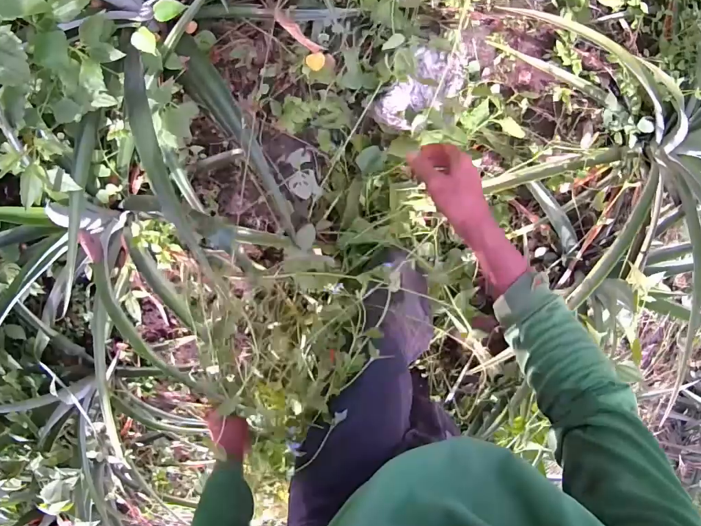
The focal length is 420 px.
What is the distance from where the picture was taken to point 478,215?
471mm

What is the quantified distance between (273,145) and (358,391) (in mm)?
557

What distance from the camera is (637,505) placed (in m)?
0.20

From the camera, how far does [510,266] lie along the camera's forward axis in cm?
44.9

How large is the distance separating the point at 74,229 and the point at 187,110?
0.28m

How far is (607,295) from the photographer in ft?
2.64

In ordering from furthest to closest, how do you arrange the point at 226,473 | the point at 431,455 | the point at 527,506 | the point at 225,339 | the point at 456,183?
the point at 225,339 > the point at 226,473 > the point at 456,183 > the point at 431,455 > the point at 527,506

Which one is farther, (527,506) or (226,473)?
(226,473)

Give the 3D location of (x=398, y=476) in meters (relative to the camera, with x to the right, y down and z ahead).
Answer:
(0.033, 0.148, 0.265)

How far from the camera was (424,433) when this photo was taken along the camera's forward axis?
2.159ft

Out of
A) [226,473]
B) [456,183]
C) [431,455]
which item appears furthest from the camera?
[226,473]

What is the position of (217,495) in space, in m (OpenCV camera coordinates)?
(-0.187, 0.331, 0.511)

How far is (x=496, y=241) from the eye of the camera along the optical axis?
0.46 meters

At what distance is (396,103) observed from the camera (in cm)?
71.5

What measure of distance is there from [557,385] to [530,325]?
7.2cm

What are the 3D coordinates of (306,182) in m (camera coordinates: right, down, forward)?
(-0.071, -0.130, 0.673)

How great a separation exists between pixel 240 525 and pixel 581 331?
1.651ft

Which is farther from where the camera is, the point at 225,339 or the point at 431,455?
the point at 225,339

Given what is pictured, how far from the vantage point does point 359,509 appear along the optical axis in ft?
0.76

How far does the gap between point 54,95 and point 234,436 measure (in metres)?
0.61

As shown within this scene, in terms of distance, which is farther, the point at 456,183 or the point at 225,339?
the point at 225,339

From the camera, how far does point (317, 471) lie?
0.54 meters

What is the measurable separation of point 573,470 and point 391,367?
0.33 metres
